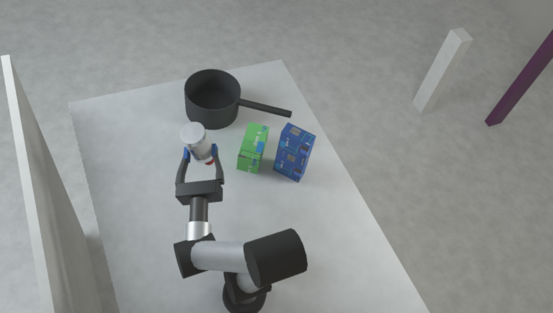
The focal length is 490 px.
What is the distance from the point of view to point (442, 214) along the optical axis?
8.039 feet

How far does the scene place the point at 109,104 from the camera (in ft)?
4.90

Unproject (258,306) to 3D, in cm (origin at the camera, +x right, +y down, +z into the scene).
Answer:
(-4.3, 35.7, 115.4)

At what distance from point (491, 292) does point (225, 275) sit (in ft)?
5.31

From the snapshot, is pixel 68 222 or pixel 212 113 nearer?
pixel 212 113

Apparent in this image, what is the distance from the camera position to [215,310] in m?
1.17

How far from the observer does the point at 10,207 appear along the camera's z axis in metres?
2.17

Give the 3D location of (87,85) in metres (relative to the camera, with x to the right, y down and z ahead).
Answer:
(-1.025, -0.384, 2.635)

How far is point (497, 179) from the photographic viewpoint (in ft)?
8.62

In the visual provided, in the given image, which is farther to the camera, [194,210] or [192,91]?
[192,91]

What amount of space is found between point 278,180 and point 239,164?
4.79 inches

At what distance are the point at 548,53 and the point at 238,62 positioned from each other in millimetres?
1649

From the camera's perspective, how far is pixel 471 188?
8.433ft

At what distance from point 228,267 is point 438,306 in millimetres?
1540

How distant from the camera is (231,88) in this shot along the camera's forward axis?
154.0 centimetres

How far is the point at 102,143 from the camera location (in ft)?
4.62

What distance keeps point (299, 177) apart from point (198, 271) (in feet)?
1.45

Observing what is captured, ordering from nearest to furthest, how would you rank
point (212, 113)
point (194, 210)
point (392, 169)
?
point (194, 210) → point (212, 113) → point (392, 169)

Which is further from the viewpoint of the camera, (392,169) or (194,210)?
(392,169)

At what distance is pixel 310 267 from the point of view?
4.158 feet

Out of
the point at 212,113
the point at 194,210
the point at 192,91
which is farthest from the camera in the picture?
the point at 192,91

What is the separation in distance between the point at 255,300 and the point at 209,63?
1.94 metres

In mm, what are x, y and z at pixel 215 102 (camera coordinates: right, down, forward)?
(-195, -174, 1549)
